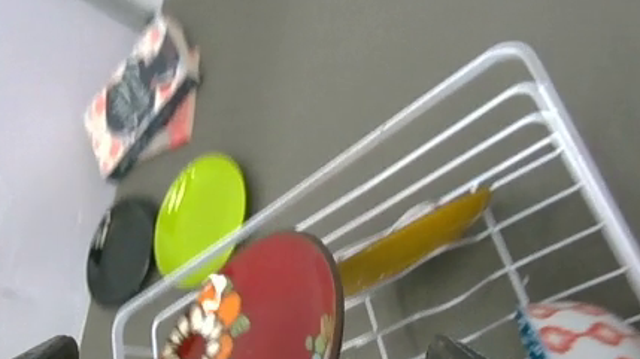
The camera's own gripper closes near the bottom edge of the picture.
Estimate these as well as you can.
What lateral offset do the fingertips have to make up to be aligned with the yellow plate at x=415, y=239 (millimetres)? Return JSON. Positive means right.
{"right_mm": 90}

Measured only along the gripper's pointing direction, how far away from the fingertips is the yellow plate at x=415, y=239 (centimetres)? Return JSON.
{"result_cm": 14.9}

